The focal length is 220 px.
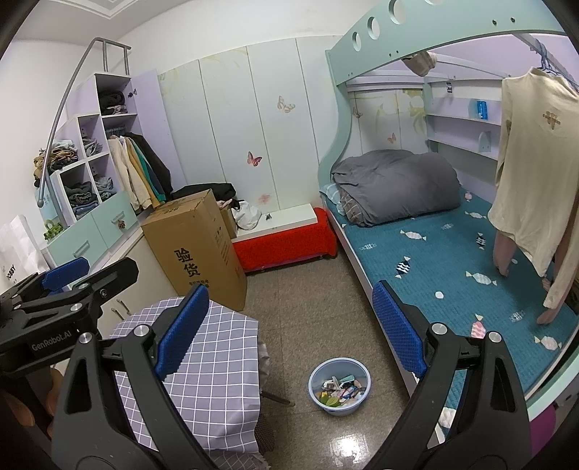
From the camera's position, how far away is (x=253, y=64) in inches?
55.68

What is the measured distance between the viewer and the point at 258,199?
191.4 cm

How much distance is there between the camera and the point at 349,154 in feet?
5.895

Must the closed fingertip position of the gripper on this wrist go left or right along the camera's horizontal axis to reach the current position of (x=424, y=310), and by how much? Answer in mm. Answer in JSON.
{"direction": "right", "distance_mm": 518}

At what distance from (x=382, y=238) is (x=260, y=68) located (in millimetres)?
1527

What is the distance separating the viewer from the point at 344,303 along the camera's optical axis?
1382mm

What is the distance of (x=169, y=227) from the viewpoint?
1.169 meters

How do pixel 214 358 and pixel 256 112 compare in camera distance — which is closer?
pixel 214 358

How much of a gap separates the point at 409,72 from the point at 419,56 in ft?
2.421

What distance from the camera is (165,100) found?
1.442 m

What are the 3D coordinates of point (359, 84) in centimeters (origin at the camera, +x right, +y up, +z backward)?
(55.6, 113.1, -151.3)

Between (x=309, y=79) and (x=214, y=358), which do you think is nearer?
(x=214, y=358)

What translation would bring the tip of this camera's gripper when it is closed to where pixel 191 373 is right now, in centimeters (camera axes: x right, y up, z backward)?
(-24.3, -33.1, -28.3)

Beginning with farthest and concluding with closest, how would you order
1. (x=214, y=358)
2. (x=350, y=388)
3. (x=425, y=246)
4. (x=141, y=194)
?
(x=141, y=194) → (x=425, y=246) → (x=350, y=388) → (x=214, y=358)

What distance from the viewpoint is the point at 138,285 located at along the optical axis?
3.410 feet

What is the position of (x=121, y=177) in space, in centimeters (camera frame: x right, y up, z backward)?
(-112.1, 29.6, -113.5)

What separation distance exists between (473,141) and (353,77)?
1.038m

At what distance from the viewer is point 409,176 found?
125.9cm

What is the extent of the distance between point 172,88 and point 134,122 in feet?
1.430

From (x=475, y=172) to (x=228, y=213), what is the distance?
2.005 meters

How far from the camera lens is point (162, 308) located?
0.640 m

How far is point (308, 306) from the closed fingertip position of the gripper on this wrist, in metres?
1.415

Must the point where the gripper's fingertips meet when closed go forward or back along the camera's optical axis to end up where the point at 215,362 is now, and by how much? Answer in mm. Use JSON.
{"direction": "forward", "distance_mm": 309}

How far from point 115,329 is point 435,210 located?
5.987 ft

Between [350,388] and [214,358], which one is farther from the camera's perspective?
[350,388]

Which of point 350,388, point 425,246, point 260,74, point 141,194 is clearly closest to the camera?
point 350,388

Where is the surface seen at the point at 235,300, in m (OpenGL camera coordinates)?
(-0.391, -0.553, -1.474)
